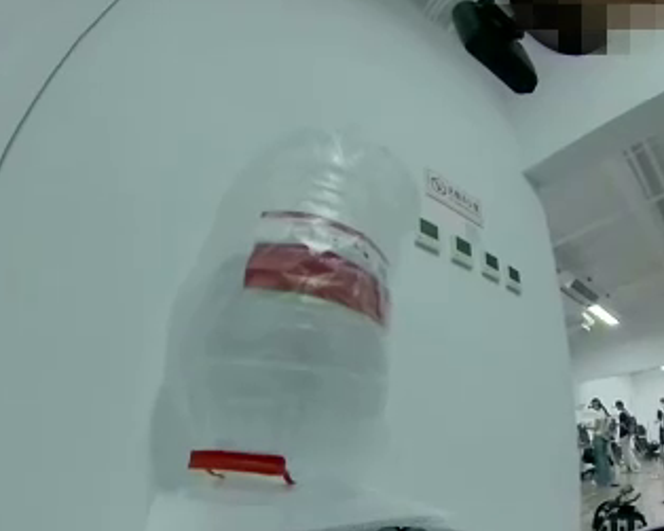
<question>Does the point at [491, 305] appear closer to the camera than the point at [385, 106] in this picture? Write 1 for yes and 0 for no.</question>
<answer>1</answer>
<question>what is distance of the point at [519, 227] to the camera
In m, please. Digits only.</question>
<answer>1.209</answer>
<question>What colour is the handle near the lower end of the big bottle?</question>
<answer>The handle is red.</answer>
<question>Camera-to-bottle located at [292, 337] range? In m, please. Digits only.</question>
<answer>0.319</answer>
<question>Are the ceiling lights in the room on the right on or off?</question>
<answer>On</answer>
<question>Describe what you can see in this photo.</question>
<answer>A large plastic bottle with a label and a handle stands in front of a pale wall. To its right, a row of four small panels is mounted on the wall beneath a sign. Farther back on the right, several people are in a big open room with ceiling lights.</answer>
